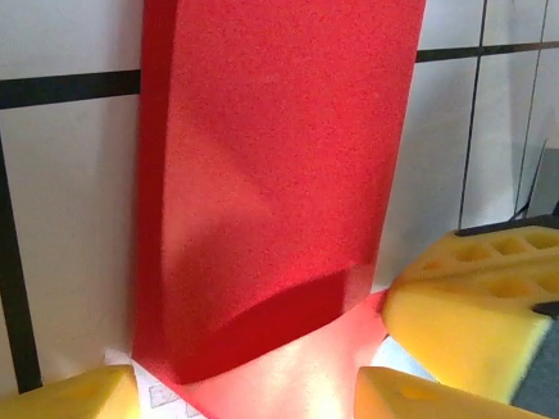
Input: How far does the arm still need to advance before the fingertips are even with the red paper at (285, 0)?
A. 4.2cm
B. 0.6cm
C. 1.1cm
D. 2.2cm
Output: A
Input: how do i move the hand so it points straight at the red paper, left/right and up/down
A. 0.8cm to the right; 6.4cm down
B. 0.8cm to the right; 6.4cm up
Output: B
